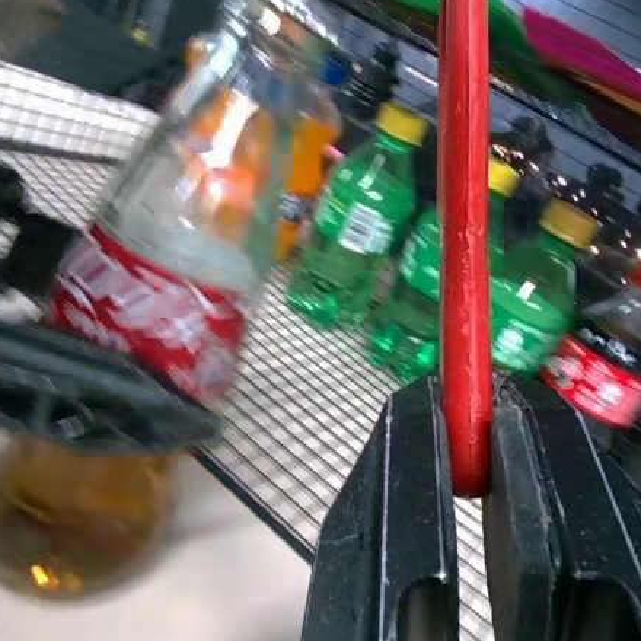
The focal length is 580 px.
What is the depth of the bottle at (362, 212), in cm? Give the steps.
Actual size ≈ 15.7 cm
Opposite edges: (313, 319), (409, 113)
Size in the image = sqrt((409 - 313)^2 + (319 - 113)^2) = 227 px
Depth = focal length * actual size / size in the image = 580 * 15.7 / 227 = 40.1 cm
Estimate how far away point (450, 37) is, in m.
0.091
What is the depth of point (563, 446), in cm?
7.4
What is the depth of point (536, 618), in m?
0.062
